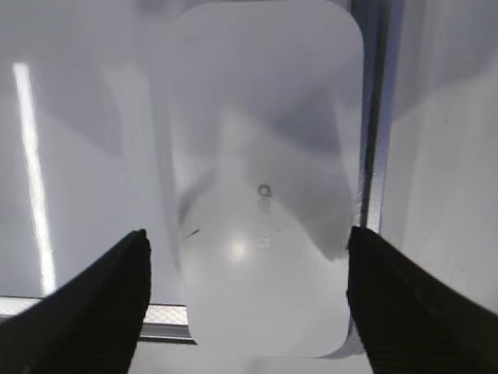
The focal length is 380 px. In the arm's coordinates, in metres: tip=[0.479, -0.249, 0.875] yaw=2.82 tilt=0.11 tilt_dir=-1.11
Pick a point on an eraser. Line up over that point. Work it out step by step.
Eraser: pixel (264, 172)
Where the gripper would land: (250, 225)
Gap right in the image ≈ 0.005 m
Gap up in the image ≈ 0.021 m
Image right, in the arm's axes = (cos(yaw), sin(yaw)) = (cos(2.82), sin(2.82)) = (-0.949, 0.316)
Image up, in the arm's axes = (-sin(yaw), cos(yaw)) = (-0.316, -0.949)
Move = gap right * image right + gap up * image up = 0.005 * (-0.949, 0.316) + 0.021 * (-0.316, -0.949) = (-0.011, -0.018) m
Target = tip + move = (0.479, -0.249) + (-0.011, -0.018) = (0.468, -0.267) m
Length of the move = sqrt((-0.011)^2 + (-0.018)^2) = 0.021 m
Lined up already (within 0.02 m)? 0.021 >= 0.02, so no
